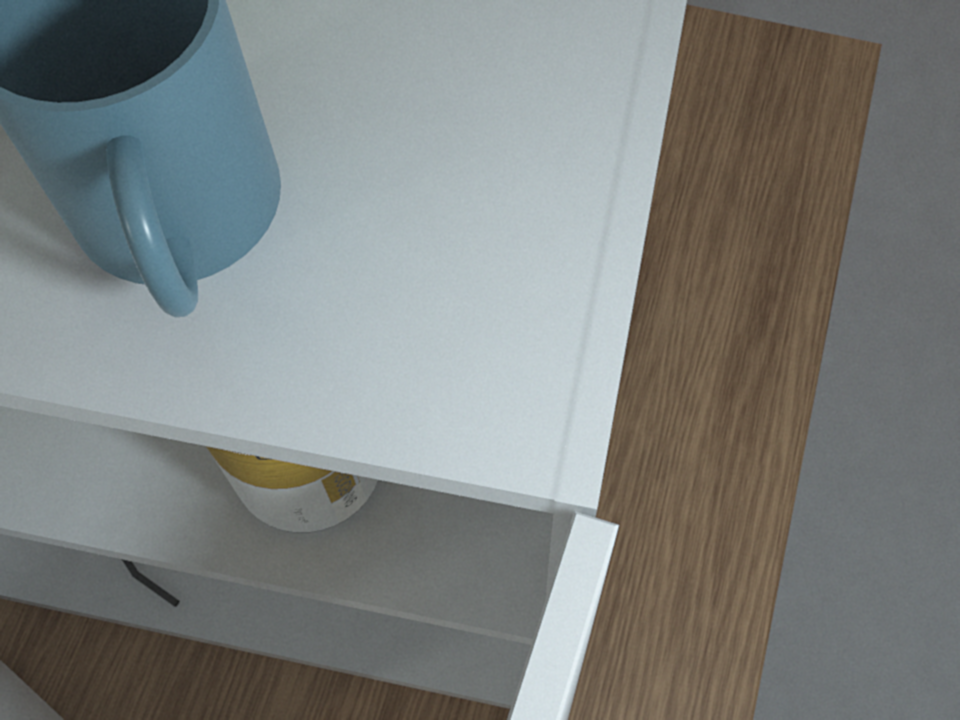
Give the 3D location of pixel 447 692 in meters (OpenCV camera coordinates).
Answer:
(-0.020, 0.207, 0.700)

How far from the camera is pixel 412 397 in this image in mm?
359

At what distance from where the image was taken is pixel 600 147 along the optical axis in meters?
0.401

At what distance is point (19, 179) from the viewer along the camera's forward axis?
40.2 centimetres

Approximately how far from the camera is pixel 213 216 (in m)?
0.358

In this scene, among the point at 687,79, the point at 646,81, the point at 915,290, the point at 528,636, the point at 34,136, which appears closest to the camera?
the point at 34,136

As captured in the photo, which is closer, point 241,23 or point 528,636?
point 241,23

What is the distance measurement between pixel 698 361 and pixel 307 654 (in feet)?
1.111

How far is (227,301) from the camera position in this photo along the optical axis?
377 millimetres

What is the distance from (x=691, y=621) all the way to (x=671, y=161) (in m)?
0.363

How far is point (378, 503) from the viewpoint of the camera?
549 mm

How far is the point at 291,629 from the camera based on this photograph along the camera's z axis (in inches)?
28.25

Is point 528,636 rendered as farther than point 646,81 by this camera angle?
Yes

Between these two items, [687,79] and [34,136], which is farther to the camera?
[687,79]

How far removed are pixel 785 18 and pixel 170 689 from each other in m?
1.458

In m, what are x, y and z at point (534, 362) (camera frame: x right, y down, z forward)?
(0.018, 0.001, 0.364)

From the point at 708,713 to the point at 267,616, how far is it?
11.22 inches

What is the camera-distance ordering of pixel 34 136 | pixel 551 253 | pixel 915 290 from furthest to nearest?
pixel 915 290
pixel 551 253
pixel 34 136

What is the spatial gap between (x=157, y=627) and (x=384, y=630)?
0.146m

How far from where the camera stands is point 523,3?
43.2 cm

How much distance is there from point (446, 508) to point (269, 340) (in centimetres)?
20.0

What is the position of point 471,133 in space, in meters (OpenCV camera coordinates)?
(-0.003, -0.082, 0.405)

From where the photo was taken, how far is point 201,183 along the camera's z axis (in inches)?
13.48
